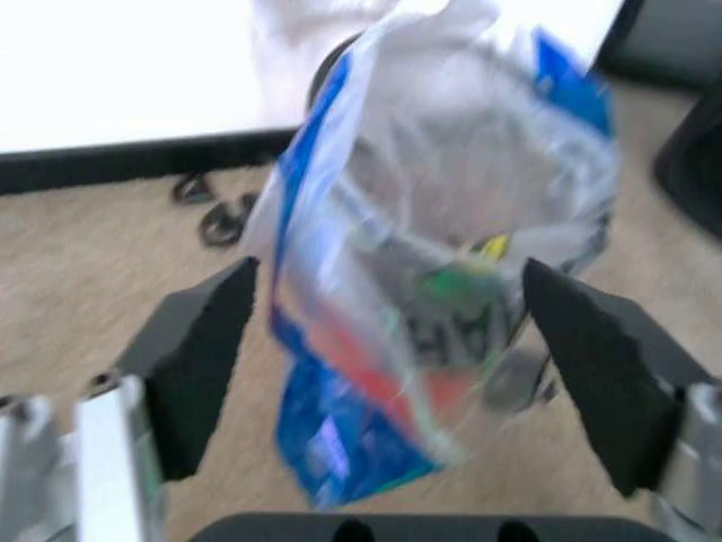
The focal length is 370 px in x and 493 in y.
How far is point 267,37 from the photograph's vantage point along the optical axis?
49.3cm

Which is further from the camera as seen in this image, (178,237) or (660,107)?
(660,107)

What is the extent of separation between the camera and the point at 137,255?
0.499 m

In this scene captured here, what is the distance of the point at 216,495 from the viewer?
0.379m

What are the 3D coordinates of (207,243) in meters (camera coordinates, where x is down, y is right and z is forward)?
(-0.031, -0.216, 0.525)

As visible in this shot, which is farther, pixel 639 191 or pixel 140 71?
pixel 639 191

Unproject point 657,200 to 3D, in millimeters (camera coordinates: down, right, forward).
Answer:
(-106, 589, 715)

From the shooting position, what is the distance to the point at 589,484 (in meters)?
0.430

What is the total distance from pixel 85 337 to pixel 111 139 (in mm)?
214

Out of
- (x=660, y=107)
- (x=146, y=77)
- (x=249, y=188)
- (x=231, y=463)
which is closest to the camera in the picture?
(x=231, y=463)

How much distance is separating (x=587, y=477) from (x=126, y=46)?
0.683m

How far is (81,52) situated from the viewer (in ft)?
1.443

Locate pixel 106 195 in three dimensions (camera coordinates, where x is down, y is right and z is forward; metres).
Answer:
(-0.085, -0.370, 0.537)

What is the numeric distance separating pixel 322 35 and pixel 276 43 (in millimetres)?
63

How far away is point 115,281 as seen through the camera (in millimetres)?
476

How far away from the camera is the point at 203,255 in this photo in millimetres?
515

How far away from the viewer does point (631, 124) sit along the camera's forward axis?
2.762 feet

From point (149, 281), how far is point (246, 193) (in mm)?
171

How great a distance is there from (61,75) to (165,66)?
0.118 metres

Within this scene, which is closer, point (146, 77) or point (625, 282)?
point (146, 77)

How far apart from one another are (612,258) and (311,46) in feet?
1.838

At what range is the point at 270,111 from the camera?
0.560m

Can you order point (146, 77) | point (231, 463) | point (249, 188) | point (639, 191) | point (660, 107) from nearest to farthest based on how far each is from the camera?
1. point (231, 463)
2. point (146, 77)
3. point (249, 188)
4. point (639, 191)
5. point (660, 107)
